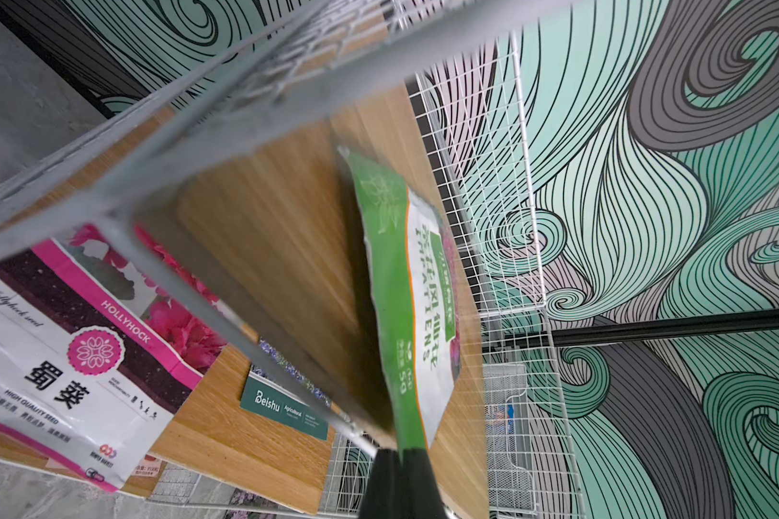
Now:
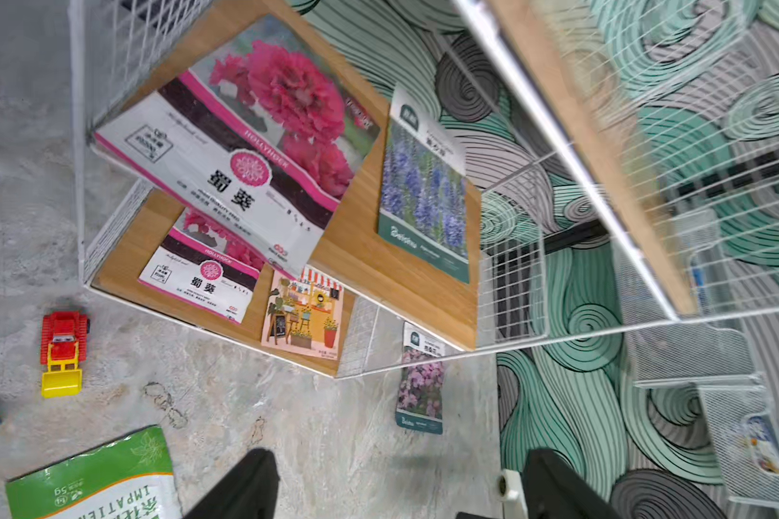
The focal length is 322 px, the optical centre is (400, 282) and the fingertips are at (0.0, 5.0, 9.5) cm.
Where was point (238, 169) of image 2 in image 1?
[78, 355]
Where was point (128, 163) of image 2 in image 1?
out of view
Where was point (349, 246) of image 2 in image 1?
[202, 422]
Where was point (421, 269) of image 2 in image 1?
[279, 432]
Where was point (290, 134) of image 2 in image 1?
[163, 299]
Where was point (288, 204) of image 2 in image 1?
[135, 389]
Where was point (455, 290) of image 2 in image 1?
[310, 449]
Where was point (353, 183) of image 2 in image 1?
[226, 349]
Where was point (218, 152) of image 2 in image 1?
[55, 335]
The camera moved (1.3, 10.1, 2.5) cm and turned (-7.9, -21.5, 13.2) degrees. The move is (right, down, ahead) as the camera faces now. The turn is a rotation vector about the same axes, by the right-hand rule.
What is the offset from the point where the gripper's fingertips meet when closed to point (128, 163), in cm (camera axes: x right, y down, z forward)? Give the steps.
Same point in image 1: out of view, so can't triangulate
Estimated depth ≈ 15.9 cm
Right of the camera ≈ -13.5 cm
Down from the camera ≈ -5.5 cm
From the fingertips = (right, down, depth) − fingertips = (-13.5, -5.5, 15.9) − (0.0, 5.0, 9.5) = (-13.5, -10.5, 6.4) cm
Between the fingers? no
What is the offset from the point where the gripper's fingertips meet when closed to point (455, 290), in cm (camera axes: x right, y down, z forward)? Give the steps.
Same point in image 1: (310, 449)
Lens distortion: small, but non-square pixels can throw off triangulation
Estimated depth ≈ 30.7 cm
Right of the camera = (x − centre x) × depth ÷ focal length = (455 − 400) × 30.7 ÷ 322 = 5.2 cm
Down from the camera = (y − centre y) × depth ÷ focal length = (290 − 282) × 30.7 ÷ 322 = 0.8 cm
From the fingertips = (right, down, depth) − fingertips = (5.2, 0.8, 30.7) − (0.0, 5.0, 9.5) = (5.2, -4.2, 21.2) cm
Between the fingers? no
